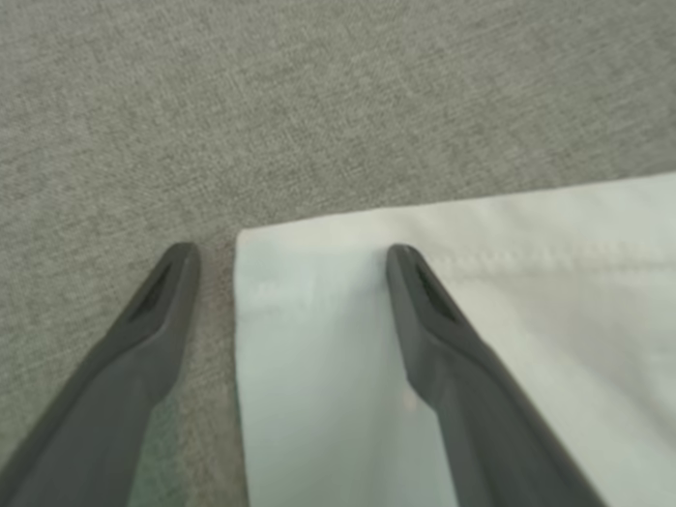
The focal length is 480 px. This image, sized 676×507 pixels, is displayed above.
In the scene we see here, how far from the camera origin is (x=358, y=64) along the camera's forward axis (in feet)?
0.359

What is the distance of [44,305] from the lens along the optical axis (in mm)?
87

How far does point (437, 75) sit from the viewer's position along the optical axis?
11.1cm

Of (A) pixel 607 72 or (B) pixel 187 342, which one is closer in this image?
(B) pixel 187 342

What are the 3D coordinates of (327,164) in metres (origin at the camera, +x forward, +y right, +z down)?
(0.102, -0.002, -0.020)

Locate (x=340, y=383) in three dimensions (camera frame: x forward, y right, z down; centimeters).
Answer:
(9.1, 0.0, 2.4)

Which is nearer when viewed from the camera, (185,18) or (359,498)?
(359,498)

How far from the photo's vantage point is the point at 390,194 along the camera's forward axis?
0.103 m

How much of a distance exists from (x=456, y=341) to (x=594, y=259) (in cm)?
4.4

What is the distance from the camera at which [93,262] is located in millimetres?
90

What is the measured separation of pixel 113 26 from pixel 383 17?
0.066m

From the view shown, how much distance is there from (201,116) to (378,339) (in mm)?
61

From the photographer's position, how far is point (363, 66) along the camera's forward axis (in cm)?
10.9

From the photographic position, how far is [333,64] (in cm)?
10.9

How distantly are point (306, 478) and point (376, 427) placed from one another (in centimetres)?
1.6

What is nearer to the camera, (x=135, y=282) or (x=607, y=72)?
(x=135, y=282)

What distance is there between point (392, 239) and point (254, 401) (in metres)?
0.043

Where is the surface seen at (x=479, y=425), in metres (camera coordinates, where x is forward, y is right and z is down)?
(0.069, 0.019, 0.024)

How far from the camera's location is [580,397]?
0.098 meters

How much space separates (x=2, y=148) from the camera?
94 millimetres

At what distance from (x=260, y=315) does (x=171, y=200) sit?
31 mm
